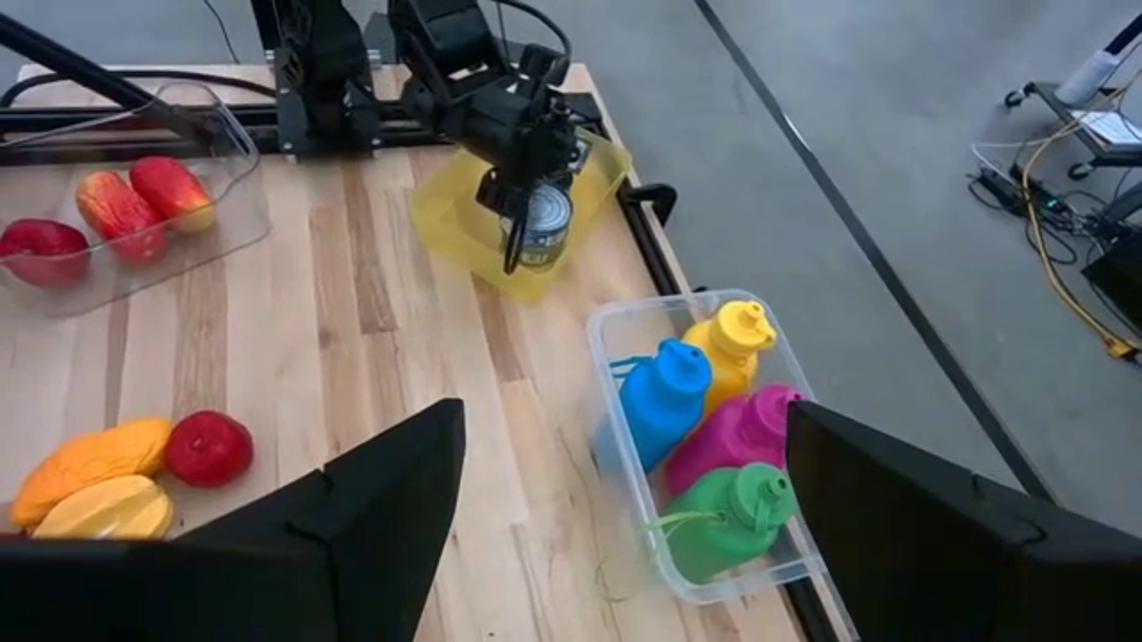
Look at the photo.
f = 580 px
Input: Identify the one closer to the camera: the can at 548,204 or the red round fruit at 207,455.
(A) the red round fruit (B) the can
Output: (A)
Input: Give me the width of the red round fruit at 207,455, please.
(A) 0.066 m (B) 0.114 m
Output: (A)
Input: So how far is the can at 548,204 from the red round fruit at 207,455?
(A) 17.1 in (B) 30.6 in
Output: (A)
